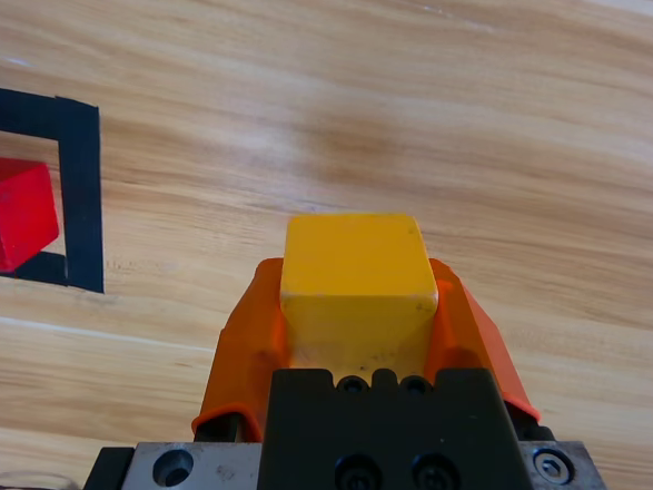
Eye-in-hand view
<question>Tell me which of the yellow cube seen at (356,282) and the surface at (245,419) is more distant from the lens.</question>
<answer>When the yellow cube seen at (356,282) and the surface at (245,419) are compared by camera distance, the farther is the yellow cube seen at (356,282).</answer>
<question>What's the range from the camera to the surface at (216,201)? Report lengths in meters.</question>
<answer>Seen from the camera, the surface at (216,201) lies at a depth of 0.221 m.</answer>
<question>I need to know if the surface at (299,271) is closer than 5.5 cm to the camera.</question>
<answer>No.</answer>
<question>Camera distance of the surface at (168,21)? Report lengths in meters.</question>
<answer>Looking through the camera, the surface at (168,21) is about 0.187 m away.</answer>
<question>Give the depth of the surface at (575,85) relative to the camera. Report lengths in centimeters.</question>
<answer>The range from the camera to the surface at (575,85) is 19.4 cm.</answer>
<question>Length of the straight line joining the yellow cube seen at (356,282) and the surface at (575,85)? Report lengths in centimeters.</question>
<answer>Straight-line distance, the yellow cube seen at (356,282) to the surface at (575,85): 15.2 cm.</answer>
